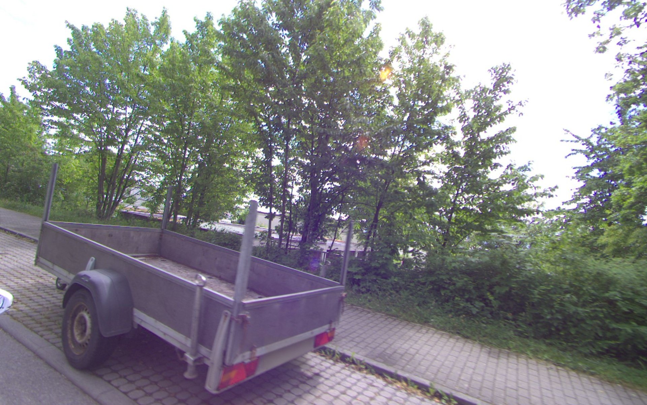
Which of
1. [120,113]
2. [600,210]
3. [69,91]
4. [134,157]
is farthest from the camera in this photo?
[600,210]

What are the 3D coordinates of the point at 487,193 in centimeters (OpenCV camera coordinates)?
(392, -41, 800)

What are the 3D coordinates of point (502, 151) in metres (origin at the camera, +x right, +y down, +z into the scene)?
(3.88, -1.26, 7.27)

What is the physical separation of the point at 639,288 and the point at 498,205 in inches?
129

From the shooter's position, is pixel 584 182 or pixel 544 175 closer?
pixel 544 175

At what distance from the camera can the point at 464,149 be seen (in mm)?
8552

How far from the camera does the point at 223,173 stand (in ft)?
32.2

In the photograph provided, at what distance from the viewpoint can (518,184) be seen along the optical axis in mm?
8251

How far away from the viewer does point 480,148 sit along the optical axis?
8.08m

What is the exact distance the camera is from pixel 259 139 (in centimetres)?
834

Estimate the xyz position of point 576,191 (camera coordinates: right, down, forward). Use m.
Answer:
(15.17, -1.15, 20.06)

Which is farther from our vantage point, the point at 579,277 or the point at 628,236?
the point at 628,236

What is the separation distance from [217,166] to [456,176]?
6.97m

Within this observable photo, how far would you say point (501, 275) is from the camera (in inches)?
228

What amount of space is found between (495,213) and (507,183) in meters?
0.75

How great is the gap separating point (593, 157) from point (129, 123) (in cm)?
2295

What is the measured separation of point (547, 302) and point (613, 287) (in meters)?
0.92

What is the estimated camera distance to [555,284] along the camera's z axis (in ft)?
17.8

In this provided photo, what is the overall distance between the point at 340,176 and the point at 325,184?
2.06ft

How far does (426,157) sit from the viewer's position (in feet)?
28.7

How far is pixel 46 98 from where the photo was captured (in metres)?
9.92

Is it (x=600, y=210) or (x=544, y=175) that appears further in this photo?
(x=600, y=210)

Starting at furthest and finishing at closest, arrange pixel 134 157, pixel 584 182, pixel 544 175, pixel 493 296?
pixel 584 182 → pixel 134 157 → pixel 544 175 → pixel 493 296
